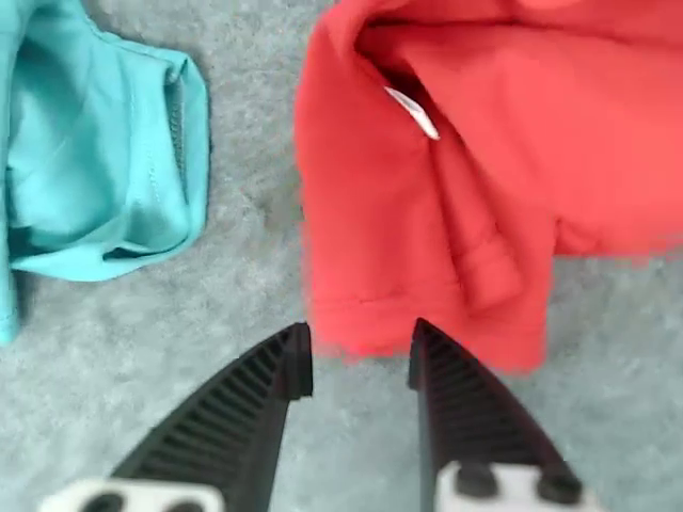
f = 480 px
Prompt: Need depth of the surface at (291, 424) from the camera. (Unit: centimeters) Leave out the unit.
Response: 19.6

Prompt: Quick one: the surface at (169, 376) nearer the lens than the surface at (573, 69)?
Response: No

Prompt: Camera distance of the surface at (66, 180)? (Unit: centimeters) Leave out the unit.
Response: 18.5

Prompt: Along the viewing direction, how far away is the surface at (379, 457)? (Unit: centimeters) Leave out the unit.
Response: 19.3

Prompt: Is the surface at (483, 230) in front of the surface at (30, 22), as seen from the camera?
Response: Yes

